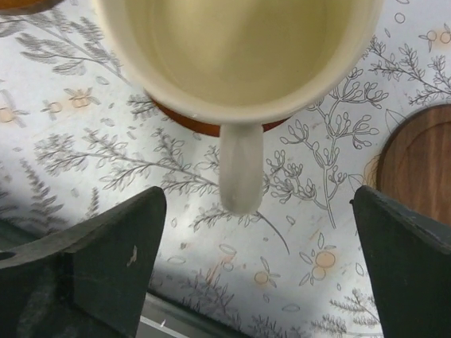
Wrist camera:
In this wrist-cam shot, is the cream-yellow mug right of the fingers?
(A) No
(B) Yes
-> A
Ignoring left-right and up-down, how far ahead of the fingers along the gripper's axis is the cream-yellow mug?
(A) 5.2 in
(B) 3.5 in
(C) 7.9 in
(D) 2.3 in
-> B
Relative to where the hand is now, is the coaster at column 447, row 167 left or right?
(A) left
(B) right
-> B
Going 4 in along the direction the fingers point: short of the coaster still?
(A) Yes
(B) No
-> B
